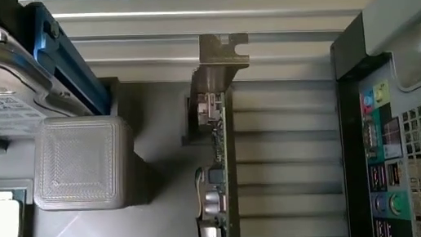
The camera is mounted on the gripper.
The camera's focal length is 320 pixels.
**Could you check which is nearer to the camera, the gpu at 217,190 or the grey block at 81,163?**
That's the grey block.

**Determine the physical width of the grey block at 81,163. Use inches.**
Something like 1.2 inches.

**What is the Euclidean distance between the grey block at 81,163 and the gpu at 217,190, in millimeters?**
The distance is about 83 millimeters.

